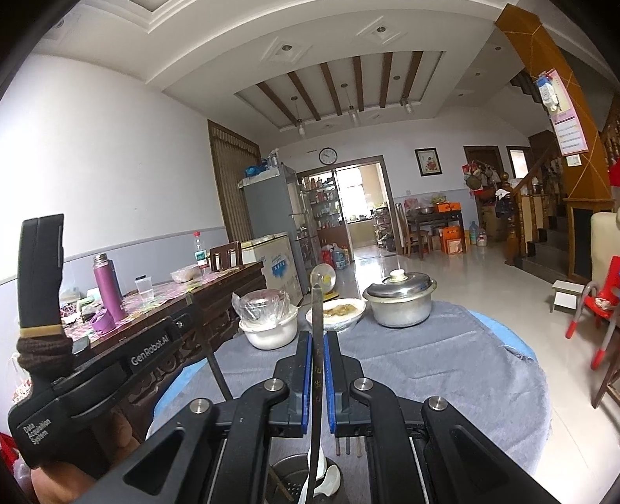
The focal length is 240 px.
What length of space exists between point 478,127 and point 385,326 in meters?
5.502

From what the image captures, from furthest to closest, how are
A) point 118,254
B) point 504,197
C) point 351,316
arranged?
point 504,197 > point 118,254 > point 351,316

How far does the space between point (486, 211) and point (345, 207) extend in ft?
10.053

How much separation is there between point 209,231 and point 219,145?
4.227ft

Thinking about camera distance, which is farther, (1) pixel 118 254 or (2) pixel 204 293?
(1) pixel 118 254

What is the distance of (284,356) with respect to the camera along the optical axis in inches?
23.55

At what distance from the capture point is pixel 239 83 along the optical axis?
216.3 centimetres

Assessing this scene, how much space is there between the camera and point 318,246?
438.8 centimetres

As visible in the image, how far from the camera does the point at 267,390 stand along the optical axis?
0.236ft

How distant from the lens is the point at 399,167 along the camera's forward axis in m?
4.427

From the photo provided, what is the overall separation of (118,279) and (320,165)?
4323 mm

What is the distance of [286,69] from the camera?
6.926 ft

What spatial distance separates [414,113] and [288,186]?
119.19 inches

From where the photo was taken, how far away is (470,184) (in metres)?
4.044

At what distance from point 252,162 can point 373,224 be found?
9.191 feet

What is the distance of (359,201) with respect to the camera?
16.292 ft

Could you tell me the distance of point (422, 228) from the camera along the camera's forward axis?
424.0 cm

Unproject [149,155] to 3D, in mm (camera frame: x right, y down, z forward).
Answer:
(-1398, -880, 1647)

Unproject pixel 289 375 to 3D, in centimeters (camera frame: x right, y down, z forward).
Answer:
(-0.8, 4.8, 8.5)

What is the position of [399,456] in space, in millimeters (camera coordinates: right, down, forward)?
(23, 52, 42)

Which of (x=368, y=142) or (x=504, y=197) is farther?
(x=368, y=142)

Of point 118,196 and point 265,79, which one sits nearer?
point 118,196

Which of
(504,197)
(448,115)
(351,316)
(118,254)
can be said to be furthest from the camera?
(448,115)
